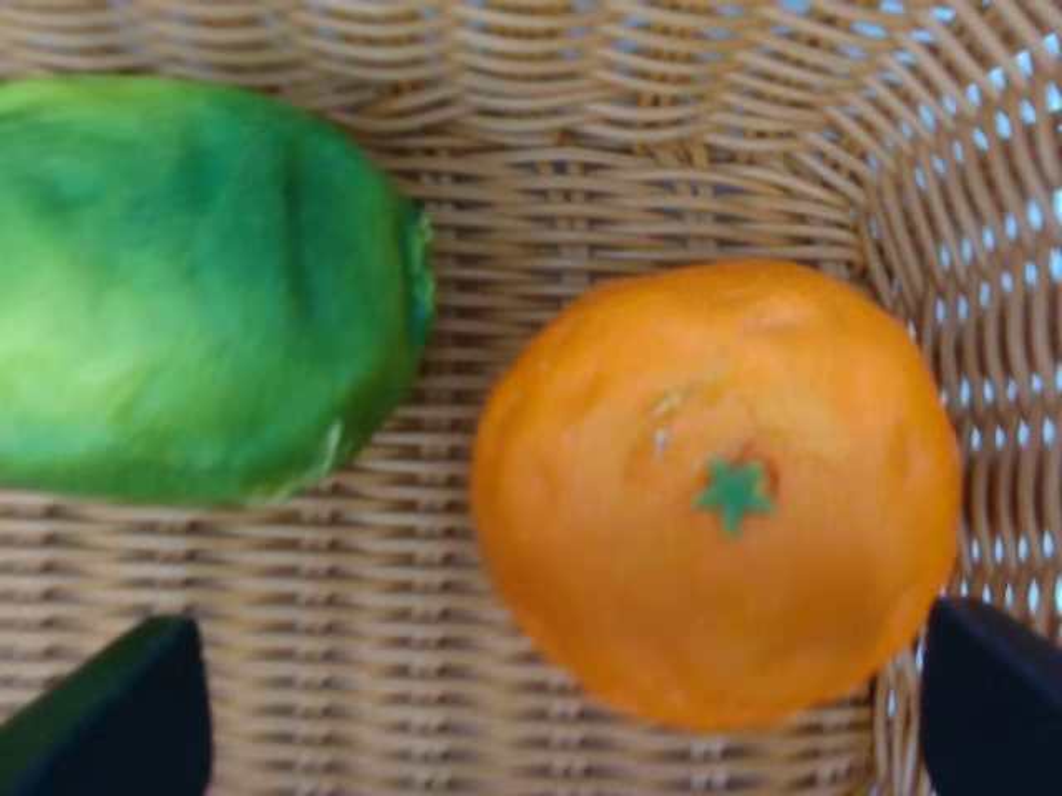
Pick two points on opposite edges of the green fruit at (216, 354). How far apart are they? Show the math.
Physical size ≈ 6.2 cm
Endpoints: (216, 85), (216, 506)
Apparent size = 506 - 85 = 421 px
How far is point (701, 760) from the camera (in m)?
0.197
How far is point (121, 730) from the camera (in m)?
0.099
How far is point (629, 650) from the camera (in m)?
0.151
